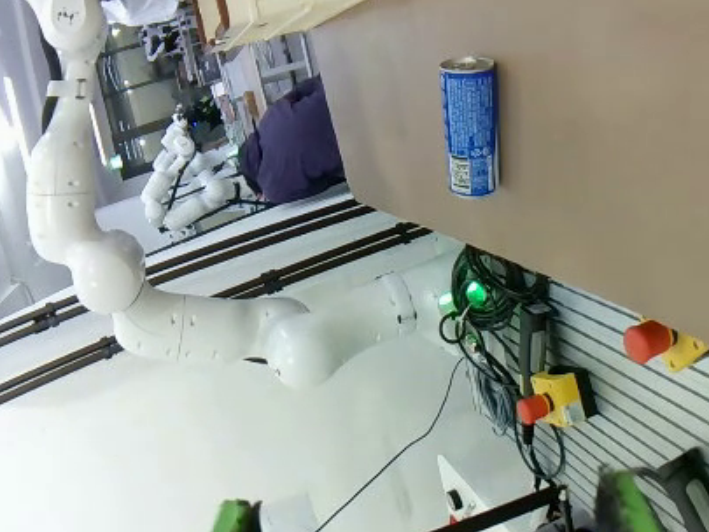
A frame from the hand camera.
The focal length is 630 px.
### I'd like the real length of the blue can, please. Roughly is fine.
around 141 mm

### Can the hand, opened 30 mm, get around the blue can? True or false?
false

